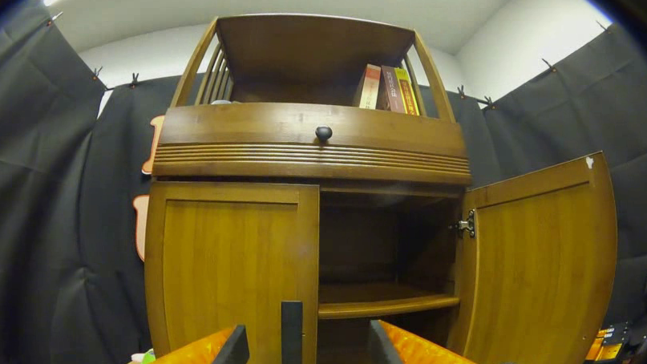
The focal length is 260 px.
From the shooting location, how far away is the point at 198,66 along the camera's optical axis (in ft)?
1.676

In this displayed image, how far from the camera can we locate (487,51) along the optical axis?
1587 millimetres

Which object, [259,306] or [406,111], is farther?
[406,111]

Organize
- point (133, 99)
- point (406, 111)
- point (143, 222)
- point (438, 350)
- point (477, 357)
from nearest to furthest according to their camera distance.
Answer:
1. point (438, 350)
2. point (477, 357)
3. point (406, 111)
4. point (143, 222)
5. point (133, 99)

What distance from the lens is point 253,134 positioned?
0.403 meters

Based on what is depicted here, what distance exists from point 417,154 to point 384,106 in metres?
0.279

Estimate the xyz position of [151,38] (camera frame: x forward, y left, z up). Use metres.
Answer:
(1.642, 1.534, 1.610)

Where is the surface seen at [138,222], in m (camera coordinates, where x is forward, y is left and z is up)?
(0.788, 0.709, -0.156)

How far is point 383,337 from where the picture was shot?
0.370 feet

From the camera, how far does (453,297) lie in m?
0.390

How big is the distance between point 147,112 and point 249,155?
36.54 inches

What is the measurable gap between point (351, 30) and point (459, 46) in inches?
81.13

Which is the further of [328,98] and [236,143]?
[328,98]

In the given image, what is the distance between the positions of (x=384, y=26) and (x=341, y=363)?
3.719ft

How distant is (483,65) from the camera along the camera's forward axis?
166.5cm

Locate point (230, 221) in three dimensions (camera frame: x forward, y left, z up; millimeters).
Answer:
(359, 138, -65)

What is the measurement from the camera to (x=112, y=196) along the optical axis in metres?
0.797

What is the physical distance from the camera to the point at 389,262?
2.411 feet

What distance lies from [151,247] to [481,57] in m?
2.534

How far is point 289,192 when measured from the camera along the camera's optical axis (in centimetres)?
38.4

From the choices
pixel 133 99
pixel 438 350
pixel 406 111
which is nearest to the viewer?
pixel 438 350

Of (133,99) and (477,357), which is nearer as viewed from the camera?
(477,357)

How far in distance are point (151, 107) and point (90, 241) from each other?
2.380 ft
